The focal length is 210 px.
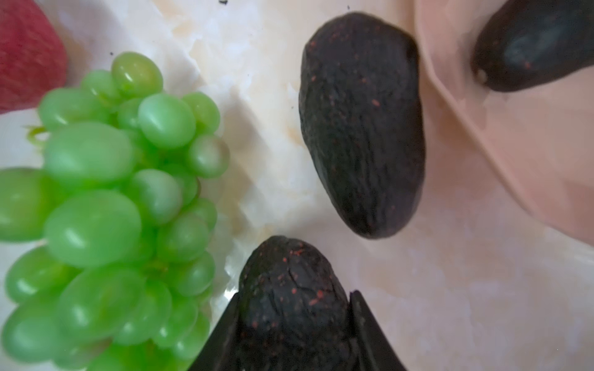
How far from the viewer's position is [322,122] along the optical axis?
8.3 centimetres

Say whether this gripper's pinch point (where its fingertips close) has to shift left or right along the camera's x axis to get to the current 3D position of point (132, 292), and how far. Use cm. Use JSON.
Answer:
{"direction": "left", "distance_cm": 4.5}

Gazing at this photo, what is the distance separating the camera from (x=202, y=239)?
8.2 cm

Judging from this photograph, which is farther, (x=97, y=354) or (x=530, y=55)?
(x=530, y=55)

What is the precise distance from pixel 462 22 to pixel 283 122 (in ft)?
0.39

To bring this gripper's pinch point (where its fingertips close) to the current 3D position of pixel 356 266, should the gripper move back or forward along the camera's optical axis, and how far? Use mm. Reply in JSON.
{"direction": "forward", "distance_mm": 37}

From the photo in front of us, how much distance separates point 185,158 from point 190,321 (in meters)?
0.06

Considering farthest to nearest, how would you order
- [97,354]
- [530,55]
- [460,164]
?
[460,164]
[530,55]
[97,354]

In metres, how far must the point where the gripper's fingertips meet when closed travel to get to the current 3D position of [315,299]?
0.03

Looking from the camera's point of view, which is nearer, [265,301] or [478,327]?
[265,301]

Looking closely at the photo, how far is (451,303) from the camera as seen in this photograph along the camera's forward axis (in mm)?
141

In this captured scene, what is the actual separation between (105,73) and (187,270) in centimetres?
8.6

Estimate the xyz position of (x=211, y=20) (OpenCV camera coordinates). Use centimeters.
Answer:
(-4.5, -8.3, 11.2)

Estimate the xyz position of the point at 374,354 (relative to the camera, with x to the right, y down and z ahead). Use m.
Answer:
(0.021, 0.043, 0.056)

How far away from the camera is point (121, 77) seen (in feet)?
0.28

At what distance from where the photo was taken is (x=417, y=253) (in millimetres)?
136

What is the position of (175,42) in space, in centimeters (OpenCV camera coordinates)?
(-6.4, -7.1, 11.1)

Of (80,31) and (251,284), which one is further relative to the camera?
(80,31)

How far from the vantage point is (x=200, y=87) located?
0.374 ft

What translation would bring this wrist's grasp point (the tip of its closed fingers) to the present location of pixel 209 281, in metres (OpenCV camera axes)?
(-0.036, -0.011, -0.005)

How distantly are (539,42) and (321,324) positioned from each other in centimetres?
14.9

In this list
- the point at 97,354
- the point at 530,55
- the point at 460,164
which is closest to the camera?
the point at 97,354

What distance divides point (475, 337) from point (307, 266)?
6.15 inches

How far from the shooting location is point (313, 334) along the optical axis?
6.8cm

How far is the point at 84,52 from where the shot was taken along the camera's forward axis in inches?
4.18

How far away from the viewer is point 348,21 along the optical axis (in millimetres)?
77

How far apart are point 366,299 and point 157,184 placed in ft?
0.43
